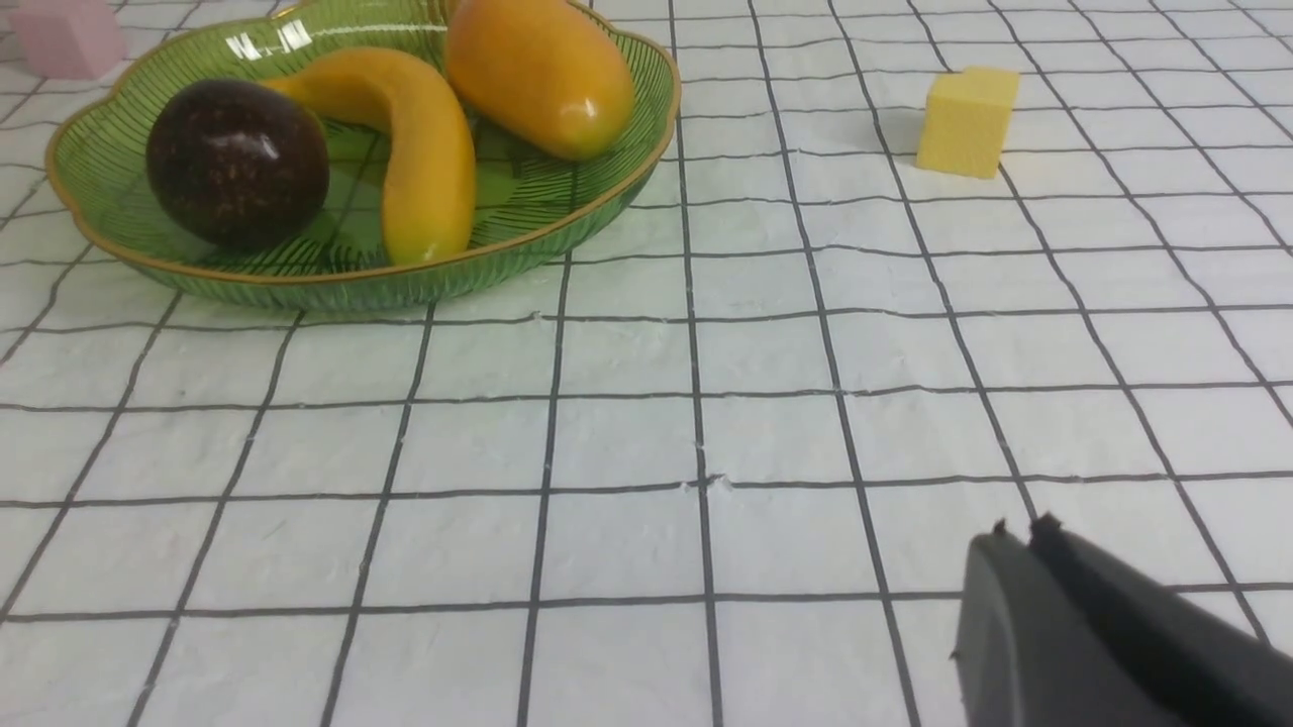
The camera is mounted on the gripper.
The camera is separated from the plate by three hundred eighty-four millimetres.
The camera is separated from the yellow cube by three hundred ninety millimetres.
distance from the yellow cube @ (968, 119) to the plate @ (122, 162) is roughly three hundred fifty-five millimetres
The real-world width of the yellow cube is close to thirty-five millimetres.
